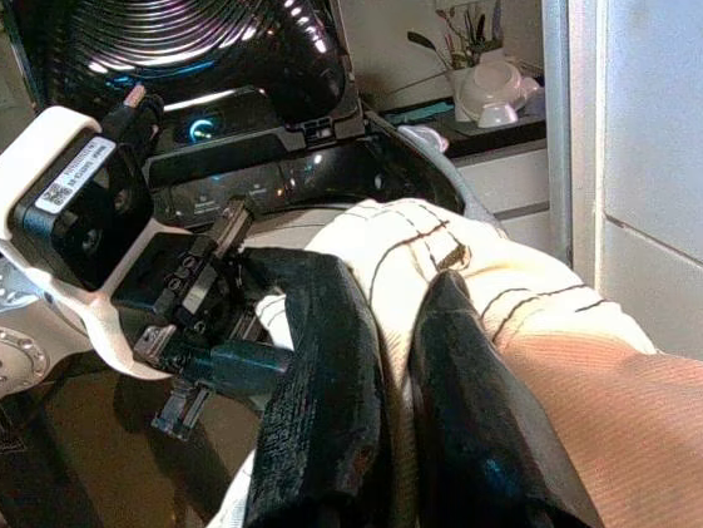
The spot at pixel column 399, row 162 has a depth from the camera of 592 mm.
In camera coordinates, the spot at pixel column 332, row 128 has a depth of 638 mm.
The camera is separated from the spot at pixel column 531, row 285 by 120 mm.
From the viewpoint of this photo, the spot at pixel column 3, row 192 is 147 mm away.
